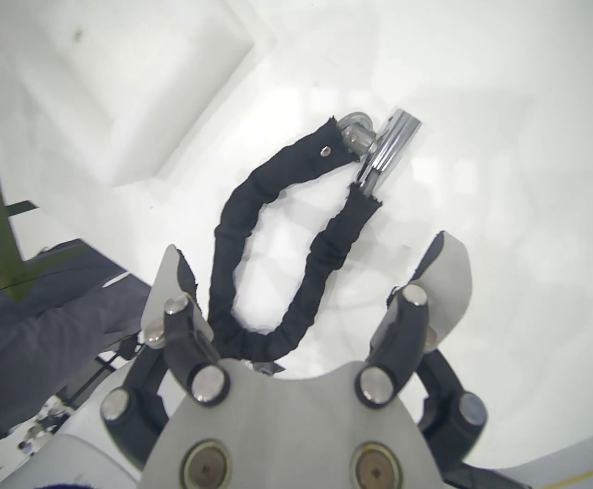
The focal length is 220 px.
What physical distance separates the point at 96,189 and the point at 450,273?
1.138ft

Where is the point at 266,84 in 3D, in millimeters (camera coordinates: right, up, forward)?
(-20, 106, 151)

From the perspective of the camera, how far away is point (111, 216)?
0.860 feet

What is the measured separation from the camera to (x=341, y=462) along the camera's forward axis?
0.146 ft

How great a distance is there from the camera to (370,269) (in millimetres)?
191

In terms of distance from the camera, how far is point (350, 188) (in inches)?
6.08

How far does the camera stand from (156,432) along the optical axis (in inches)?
2.35

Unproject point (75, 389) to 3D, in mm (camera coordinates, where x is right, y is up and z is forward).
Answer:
(-1465, -1019, 1322)

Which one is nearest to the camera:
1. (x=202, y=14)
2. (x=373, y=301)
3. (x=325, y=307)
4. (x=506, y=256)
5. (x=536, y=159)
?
(x=202, y=14)

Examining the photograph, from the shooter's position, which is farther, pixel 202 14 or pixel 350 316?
pixel 350 316

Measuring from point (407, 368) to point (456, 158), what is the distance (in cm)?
13.5

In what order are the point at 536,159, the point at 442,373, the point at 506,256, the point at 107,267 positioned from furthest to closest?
the point at 107,267, the point at 506,256, the point at 536,159, the point at 442,373

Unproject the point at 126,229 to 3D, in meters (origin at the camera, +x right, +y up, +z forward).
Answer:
(-0.207, 0.008, 0.264)

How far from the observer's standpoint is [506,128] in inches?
4.85

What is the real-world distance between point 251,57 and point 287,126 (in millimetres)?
50

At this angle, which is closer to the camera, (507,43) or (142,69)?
(507,43)

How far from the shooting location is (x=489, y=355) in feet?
0.628

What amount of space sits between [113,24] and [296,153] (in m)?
0.176

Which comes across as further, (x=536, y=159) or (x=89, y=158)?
(x=89, y=158)

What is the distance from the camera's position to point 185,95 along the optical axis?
0.141 metres

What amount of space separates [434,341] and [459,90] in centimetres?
13.9

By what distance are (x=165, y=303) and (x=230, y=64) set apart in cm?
15.3

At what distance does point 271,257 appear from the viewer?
21.8 centimetres
